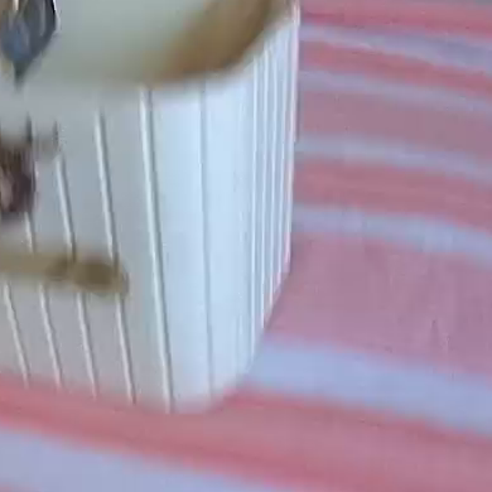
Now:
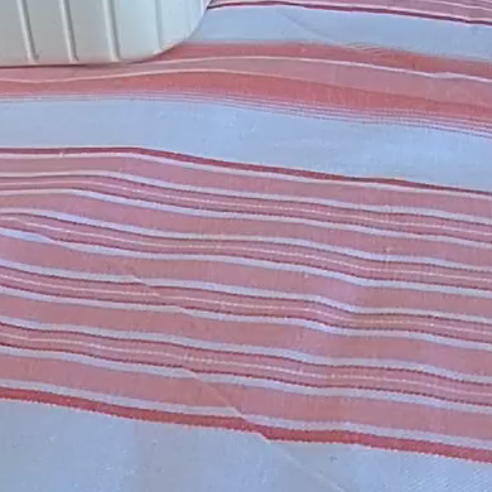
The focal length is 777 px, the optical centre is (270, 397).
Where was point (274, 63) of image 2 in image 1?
[310, 432]
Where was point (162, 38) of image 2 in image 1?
[213, 390]
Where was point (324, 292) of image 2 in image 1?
out of view
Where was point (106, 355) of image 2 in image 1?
out of view
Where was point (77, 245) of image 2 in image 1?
out of view
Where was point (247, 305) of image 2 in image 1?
out of view
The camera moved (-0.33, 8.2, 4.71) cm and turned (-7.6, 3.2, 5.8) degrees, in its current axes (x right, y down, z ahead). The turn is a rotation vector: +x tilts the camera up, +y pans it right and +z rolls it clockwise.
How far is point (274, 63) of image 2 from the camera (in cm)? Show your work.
Match in image 1: (310, 432)
Lens distortion: too large to triangulate
Depth ≈ 23.3 cm
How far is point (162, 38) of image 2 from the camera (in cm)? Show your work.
Match in image 1: (213, 390)
Lens distortion: too large to triangulate
Depth ≈ 23.7 cm
